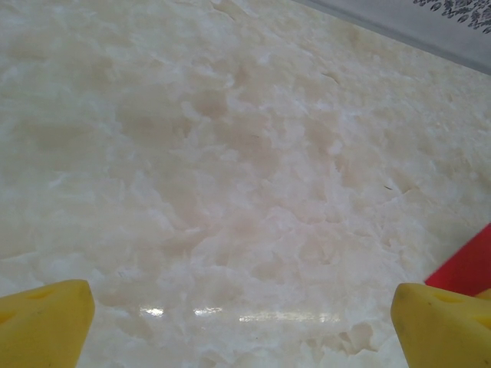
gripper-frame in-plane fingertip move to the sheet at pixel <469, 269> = 23.3 cm to the right, 13.9 cm down
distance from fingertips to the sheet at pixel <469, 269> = 32.0 cm
